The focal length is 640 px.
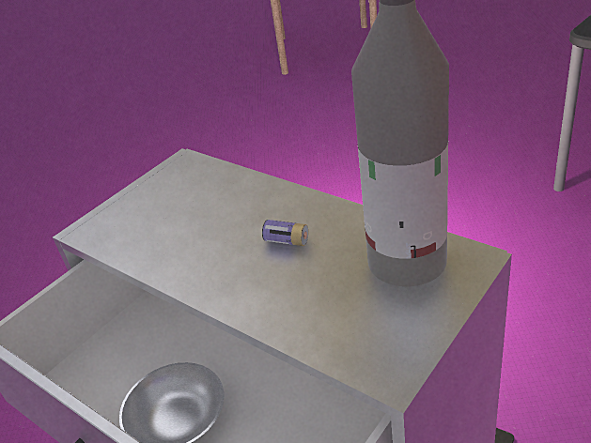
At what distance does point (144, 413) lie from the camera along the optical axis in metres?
0.784

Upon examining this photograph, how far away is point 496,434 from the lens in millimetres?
1227

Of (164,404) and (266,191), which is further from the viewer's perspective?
(266,191)

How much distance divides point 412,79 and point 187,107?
6.811 ft

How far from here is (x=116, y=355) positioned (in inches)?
34.44

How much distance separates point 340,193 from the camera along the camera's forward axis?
76.06 inches

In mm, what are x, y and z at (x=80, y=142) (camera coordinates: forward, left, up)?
(2414, 802, 296)

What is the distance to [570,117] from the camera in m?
1.656

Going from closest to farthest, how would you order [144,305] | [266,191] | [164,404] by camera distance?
[164,404]
[266,191]
[144,305]

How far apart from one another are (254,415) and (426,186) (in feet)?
1.158

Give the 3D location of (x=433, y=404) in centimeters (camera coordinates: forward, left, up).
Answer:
(62.9, -13.5, -17.9)

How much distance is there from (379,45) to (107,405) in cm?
55.4

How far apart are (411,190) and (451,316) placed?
0.138m

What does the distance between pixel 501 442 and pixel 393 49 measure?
928 mm

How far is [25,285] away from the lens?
1787mm

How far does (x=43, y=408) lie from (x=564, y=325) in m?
1.124

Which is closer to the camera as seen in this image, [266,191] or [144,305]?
[266,191]

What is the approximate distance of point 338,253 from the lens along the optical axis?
745 millimetres

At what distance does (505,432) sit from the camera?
122.8 centimetres

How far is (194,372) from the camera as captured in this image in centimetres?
80.8

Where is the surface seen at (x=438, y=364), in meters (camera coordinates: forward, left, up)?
(0.605, -0.135, -0.135)

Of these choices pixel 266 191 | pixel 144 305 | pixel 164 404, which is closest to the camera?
pixel 164 404
